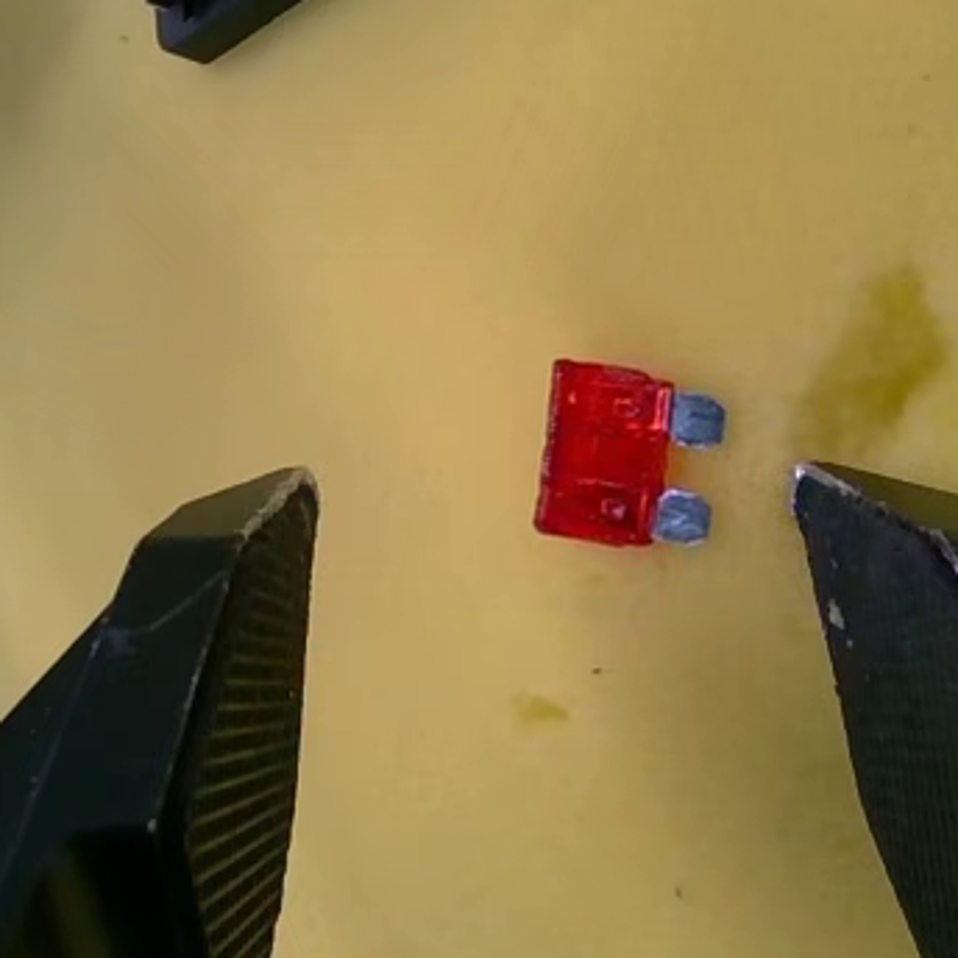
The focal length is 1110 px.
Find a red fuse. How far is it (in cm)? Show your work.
Position in the image: (619, 419)
Endpoints: (619, 543), (643, 375)
Size in the image = √((643 − 619)² + (543 − 375)²) = 170 px
Real size ≈ 1.7 cm
Distance from the camera = focal length × real size / size in the image = 1110 × 1.7 / 170 = 11.1 cm
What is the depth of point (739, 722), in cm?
10.7
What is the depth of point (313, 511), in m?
0.11
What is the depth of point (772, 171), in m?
0.11
